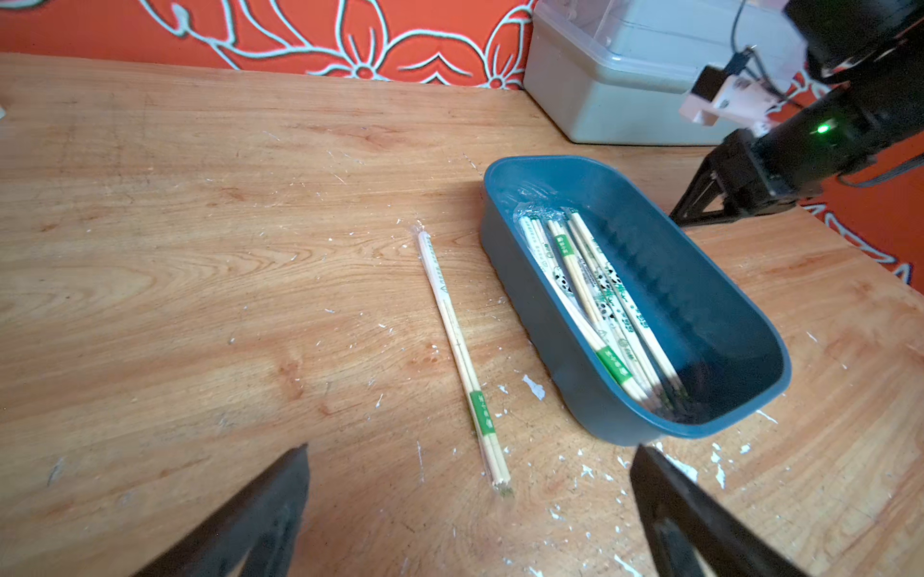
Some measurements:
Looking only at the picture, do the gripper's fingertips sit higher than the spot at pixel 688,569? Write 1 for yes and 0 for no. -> 1
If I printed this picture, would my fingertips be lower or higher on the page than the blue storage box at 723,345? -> lower
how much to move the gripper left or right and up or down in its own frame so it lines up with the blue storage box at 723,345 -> right by 21.0 centimetres and down by 7.5 centimetres
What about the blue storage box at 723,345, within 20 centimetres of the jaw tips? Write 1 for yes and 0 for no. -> 0
